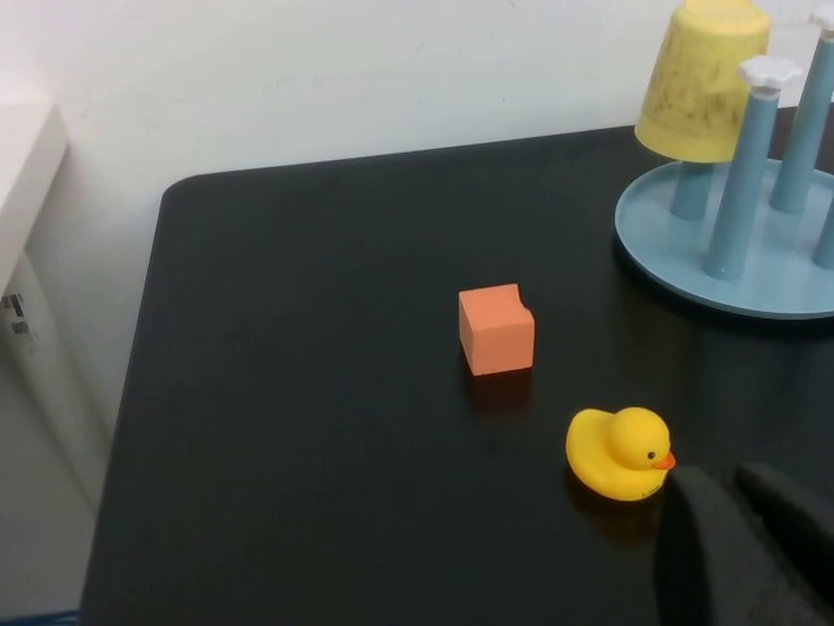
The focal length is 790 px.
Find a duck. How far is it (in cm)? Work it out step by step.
Pixel: (619, 451)
Opposite edges: (566, 453), (671, 453)
Apparent size = 671 - 566 = 105 px
Physical size ~ 5.1 cm
Distance = focal length * physical size / apparent size = 790 * 5.1 / 105 = 38.4 cm
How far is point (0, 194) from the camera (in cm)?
54.3
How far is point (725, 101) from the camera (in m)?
0.487
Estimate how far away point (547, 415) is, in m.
0.443
